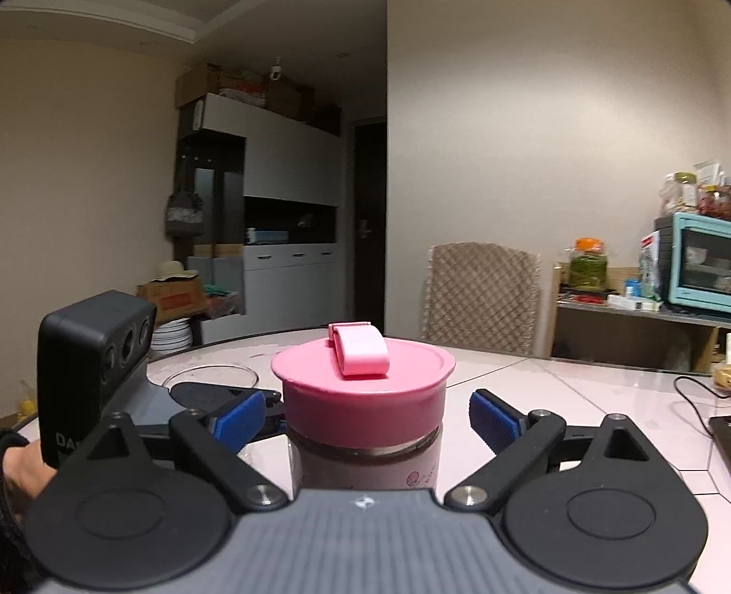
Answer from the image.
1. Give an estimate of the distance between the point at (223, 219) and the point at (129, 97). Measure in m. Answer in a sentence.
The distance is about 1.19m.
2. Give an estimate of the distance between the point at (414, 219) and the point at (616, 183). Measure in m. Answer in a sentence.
The distance is about 0.86m.
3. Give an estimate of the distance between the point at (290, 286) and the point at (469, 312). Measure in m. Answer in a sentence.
The distance is about 1.75m.
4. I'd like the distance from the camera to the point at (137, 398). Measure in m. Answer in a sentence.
That's 0.15m.
